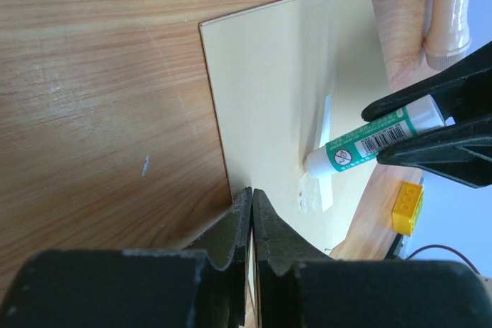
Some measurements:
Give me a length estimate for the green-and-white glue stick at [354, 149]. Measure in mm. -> Somewhere around 76 mm.
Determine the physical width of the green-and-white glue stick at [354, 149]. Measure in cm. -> 1.6 cm wide.
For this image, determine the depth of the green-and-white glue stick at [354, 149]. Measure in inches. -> The camera is 6.6 in from the green-and-white glue stick at [354, 149].
